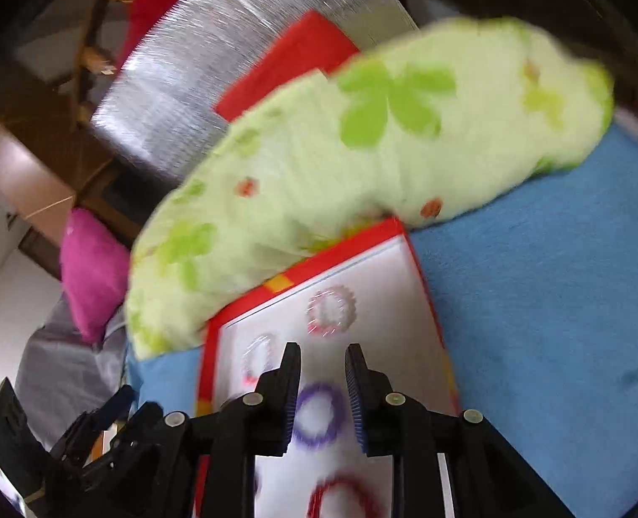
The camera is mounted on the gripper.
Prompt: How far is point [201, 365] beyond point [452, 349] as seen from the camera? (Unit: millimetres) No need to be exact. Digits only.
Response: 123

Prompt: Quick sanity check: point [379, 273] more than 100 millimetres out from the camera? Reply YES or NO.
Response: YES

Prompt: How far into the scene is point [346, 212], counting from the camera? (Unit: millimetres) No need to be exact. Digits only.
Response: 181

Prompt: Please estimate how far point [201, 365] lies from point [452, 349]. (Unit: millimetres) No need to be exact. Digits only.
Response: 272

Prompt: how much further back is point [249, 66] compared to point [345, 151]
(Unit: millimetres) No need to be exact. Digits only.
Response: 398

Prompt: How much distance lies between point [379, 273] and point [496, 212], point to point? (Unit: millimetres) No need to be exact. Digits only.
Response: 117

